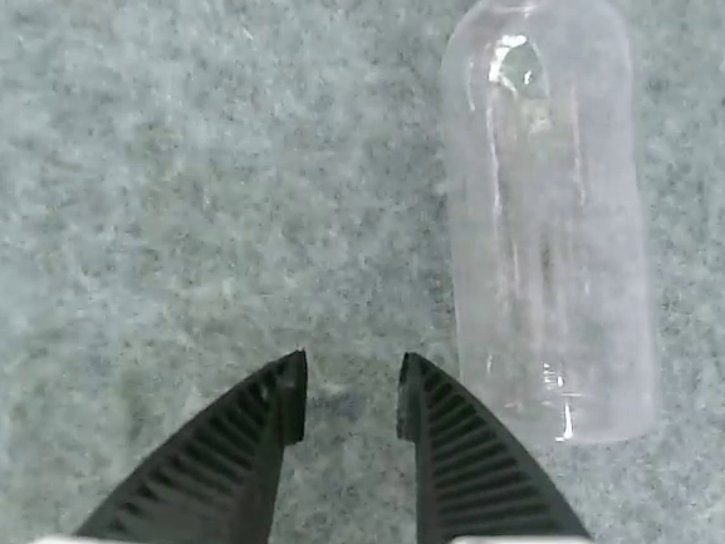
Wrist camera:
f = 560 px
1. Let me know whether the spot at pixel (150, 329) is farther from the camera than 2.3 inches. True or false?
True
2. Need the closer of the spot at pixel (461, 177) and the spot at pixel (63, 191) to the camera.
The spot at pixel (63, 191)
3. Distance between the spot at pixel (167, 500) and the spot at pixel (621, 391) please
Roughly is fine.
5 inches
